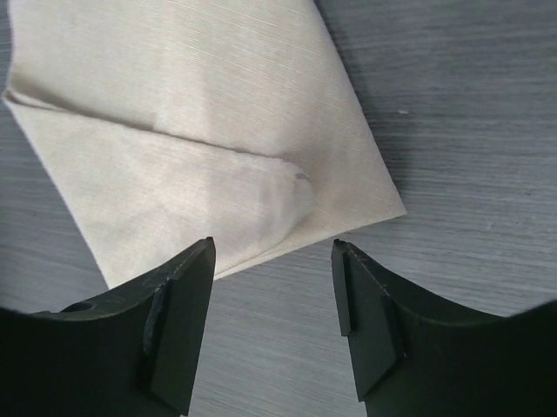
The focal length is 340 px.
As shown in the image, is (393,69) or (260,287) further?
(260,287)

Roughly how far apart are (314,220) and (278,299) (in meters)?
0.077

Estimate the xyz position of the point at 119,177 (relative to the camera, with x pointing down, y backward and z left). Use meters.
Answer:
(-0.024, -0.262, 0.124)

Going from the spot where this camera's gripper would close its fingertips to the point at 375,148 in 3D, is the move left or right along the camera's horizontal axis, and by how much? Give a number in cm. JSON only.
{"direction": "right", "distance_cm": 5.2}

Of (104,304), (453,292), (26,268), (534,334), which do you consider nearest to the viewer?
(534,334)

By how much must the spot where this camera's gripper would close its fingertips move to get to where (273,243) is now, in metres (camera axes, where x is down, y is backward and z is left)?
(0.003, -0.049, 0.001)

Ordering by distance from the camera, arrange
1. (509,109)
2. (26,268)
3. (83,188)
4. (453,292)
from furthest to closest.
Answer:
(26,268), (83,188), (453,292), (509,109)

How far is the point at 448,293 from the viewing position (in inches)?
7.29

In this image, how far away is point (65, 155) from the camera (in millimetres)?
265

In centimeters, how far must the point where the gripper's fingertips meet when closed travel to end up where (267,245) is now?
5.2

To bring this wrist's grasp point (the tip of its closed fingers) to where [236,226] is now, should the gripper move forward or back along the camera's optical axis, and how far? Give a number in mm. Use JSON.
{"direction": "forward", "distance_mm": 65}

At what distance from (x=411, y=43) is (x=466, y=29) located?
23 millimetres

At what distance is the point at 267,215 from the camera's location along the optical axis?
0.656ft

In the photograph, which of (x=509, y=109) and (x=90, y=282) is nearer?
(x=509, y=109)

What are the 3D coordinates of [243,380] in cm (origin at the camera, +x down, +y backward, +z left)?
(14.0, -27.4, 3.0)

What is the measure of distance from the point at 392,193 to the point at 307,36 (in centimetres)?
9.2

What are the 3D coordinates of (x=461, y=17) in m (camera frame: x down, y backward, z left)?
(-0.084, -0.148, -0.080)

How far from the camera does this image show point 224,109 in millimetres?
206

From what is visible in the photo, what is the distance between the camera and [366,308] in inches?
3.91

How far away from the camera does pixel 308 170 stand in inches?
7.56

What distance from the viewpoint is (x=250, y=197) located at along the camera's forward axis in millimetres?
207

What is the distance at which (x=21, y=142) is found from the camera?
305mm

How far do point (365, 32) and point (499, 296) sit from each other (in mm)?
150

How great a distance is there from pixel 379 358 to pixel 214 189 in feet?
0.526

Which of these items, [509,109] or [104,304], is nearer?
[104,304]

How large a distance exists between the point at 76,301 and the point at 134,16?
275 millimetres

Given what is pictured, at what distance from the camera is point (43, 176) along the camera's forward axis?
306 mm
